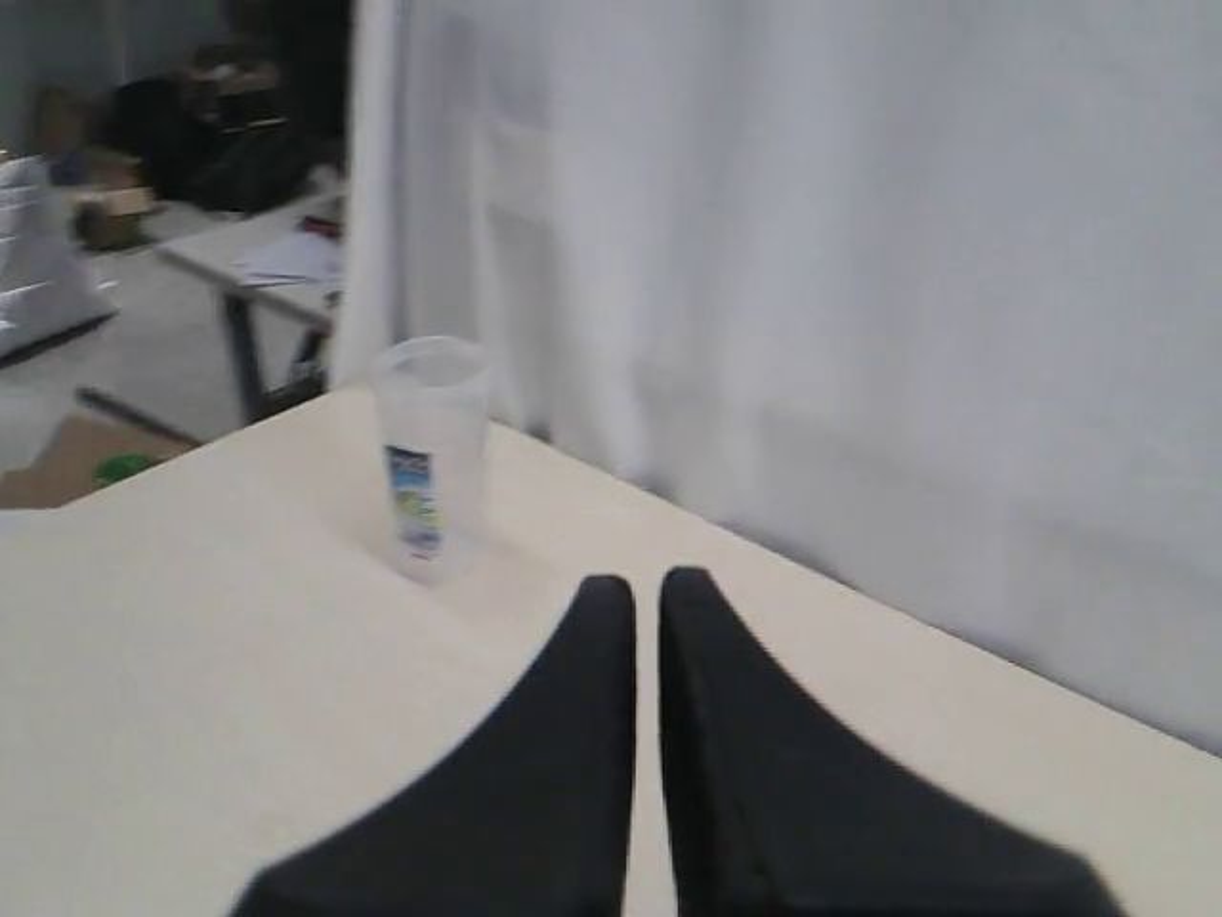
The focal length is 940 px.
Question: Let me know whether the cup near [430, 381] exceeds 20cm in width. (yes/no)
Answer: No

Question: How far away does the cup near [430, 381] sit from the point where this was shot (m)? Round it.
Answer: 0.68

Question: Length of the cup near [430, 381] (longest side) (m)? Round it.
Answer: 0.19

